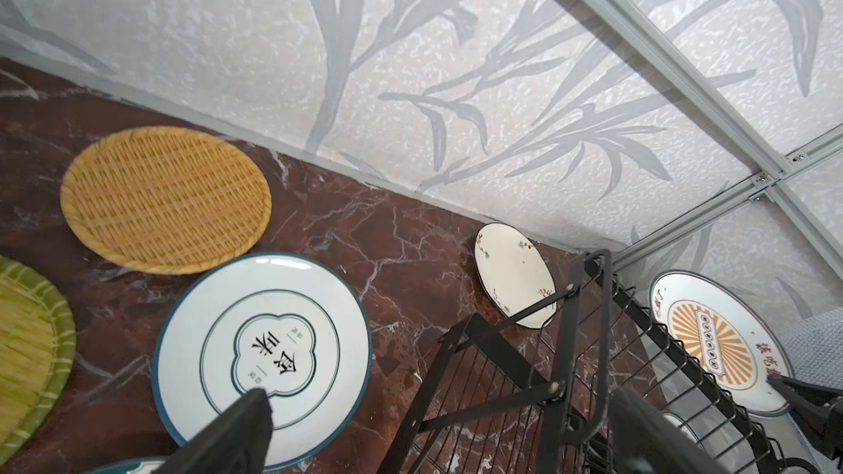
Versus the teal-banded white plate at 267,325, is the dish rack at 501,448 further right or further left in the image?

right

Would a 0.1 meters advance along the gripper axis leave the fingertips short of the level of the dish rack at 501,448? (Y/N)

Y

with the teal-banded white plate at 267,325 as reference, is the dish rack at 501,448 up or down in the image

down

